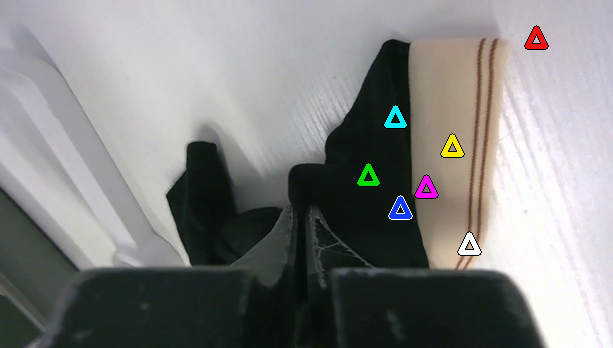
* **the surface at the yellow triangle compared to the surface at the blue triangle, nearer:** The surface at the yellow triangle
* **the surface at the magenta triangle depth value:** 0.144 metres
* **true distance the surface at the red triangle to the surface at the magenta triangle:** 0.070 metres
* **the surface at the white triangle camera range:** 0.146 metres
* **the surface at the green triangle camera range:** 0.153 metres
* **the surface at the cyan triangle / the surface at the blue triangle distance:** 0.046 metres
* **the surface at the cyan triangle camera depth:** 0.136 metres
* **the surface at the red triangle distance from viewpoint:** 0.113 metres
